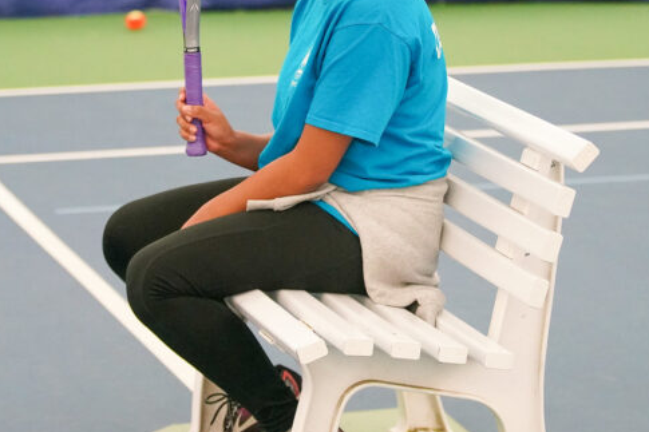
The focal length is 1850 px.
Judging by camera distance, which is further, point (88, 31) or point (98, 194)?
point (88, 31)

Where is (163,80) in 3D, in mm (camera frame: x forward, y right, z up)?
(8634, -751, 632)

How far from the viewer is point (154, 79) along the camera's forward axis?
28.5 ft

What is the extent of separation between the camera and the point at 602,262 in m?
6.04

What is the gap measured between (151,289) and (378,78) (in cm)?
65

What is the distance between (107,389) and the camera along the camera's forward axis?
16.4 ft

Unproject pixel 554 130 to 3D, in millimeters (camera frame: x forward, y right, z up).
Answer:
(4107, 511, 190)

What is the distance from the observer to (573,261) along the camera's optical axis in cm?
605

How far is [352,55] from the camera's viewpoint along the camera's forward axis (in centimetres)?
386

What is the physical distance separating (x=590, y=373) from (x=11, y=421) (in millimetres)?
1578

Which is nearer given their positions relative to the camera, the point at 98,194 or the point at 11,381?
the point at 11,381

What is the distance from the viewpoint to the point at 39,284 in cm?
580

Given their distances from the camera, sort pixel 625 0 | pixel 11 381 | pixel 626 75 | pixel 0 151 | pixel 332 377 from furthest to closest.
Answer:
1. pixel 625 0
2. pixel 626 75
3. pixel 0 151
4. pixel 11 381
5. pixel 332 377

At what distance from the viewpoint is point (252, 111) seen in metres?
8.03

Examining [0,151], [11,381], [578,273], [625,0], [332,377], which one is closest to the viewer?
[332,377]

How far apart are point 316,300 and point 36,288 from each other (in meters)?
1.96

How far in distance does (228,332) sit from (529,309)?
64 centimetres

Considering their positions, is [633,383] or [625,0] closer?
[633,383]

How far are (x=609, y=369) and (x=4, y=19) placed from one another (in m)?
5.81

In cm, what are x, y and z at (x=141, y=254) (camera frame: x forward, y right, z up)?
(400, -40, -8)

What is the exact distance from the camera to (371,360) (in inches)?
152

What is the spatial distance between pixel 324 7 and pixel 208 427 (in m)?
1.10

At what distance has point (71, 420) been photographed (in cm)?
479
